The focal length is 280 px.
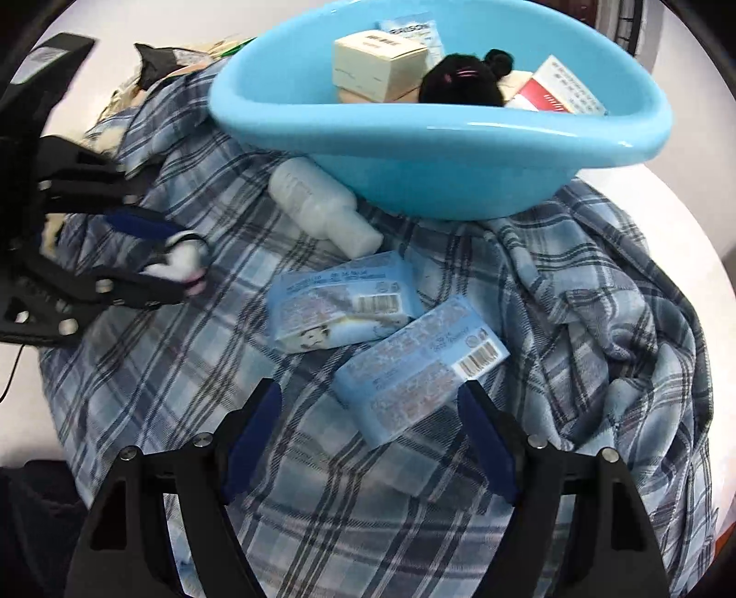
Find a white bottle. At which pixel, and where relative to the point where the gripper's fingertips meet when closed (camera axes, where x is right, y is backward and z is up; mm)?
(322, 207), offset (-27, -27, 95)

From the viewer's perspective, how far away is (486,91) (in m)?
0.117

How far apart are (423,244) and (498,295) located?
5.8 cm

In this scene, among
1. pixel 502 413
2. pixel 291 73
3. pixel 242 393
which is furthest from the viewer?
pixel 291 73

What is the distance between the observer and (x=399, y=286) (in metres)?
0.141

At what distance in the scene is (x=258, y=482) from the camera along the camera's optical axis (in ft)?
0.376

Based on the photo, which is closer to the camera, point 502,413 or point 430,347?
point 502,413

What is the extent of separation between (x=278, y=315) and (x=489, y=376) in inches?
4.43

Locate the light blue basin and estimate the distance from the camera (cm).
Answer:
[437, 143], 6.3 cm

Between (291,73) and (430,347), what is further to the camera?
(291,73)

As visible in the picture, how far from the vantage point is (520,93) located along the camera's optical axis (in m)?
0.113

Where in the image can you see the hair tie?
(182, 262)

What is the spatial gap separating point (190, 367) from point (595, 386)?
234mm

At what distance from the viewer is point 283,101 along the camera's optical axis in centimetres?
17.5

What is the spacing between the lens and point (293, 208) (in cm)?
15.9

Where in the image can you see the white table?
[681,221]

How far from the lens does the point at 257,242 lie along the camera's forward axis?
0.618 ft

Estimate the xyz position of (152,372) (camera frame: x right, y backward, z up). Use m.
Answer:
(-0.151, -0.154, -0.045)

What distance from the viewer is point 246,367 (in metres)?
0.149

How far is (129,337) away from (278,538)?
18.5 cm

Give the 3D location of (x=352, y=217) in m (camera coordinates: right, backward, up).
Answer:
(-0.008, -0.156, 0.052)
